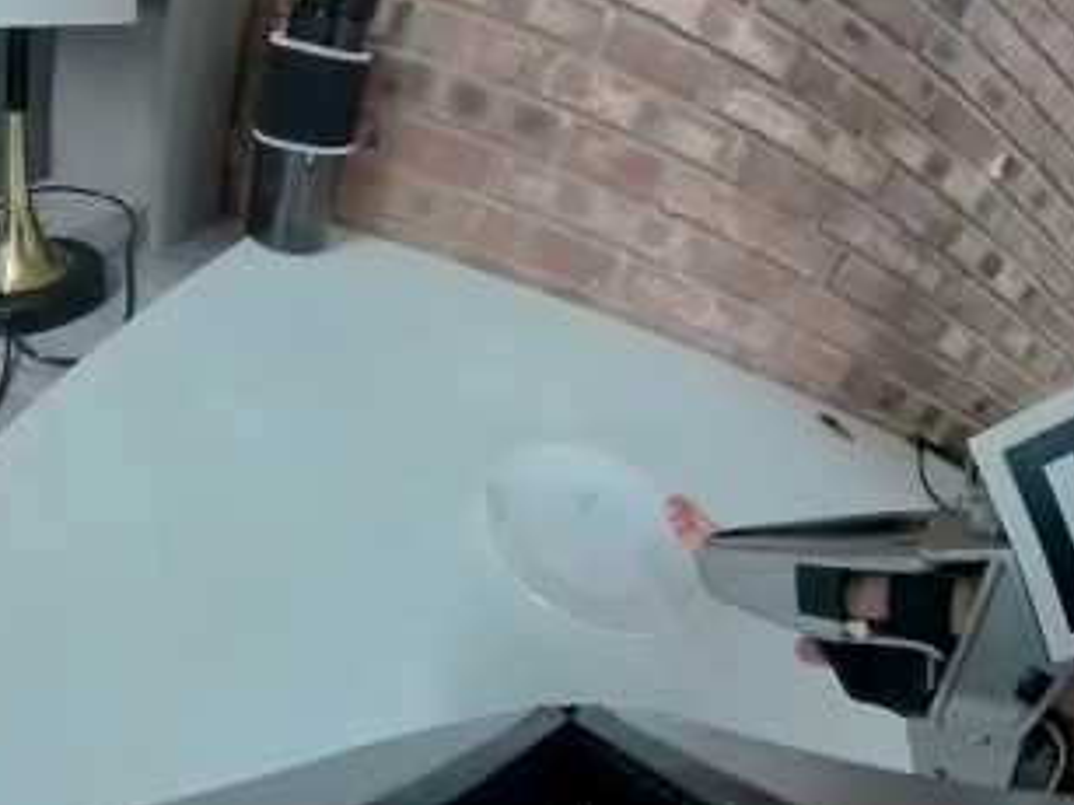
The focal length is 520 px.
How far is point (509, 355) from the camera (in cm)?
45.6
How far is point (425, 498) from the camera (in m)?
0.294
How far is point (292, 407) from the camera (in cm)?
30.5
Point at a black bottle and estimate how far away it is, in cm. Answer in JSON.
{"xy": [302, 117], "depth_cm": 36.4}
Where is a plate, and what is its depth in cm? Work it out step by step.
Pixel: (592, 533)
Opposite edges: (505, 453), (678, 626)
Size in pixels = sqrt((678 - 505)^2 + (626 - 453)^2) = 245 px
Physical size ≈ 14.7 cm
Depth = focal length * physical size / size in pixels = 520 * 14.7 / 245 = 31.2 cm
